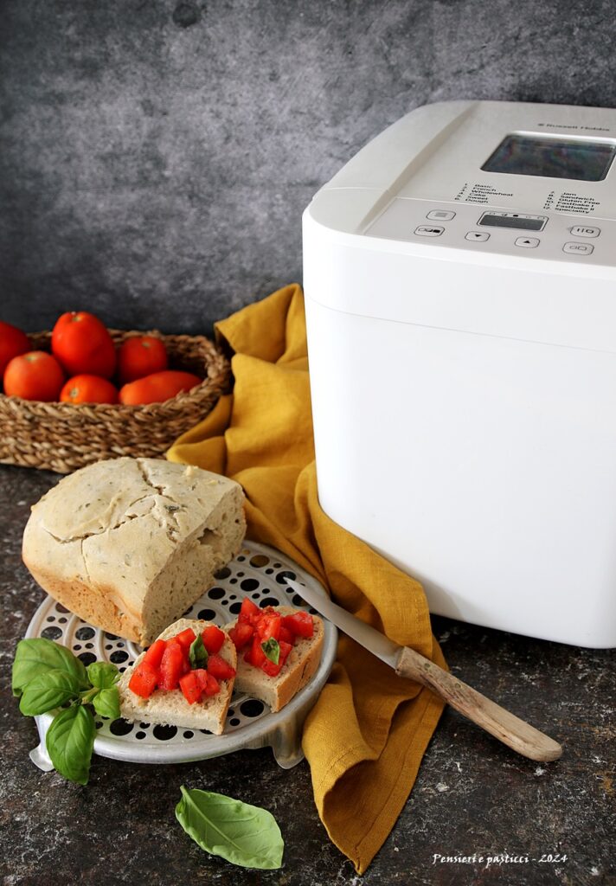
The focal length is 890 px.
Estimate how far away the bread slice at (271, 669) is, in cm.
83.7
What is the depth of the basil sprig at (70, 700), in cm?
81.2
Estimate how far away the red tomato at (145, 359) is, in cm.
127.1
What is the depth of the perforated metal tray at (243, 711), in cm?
85.9
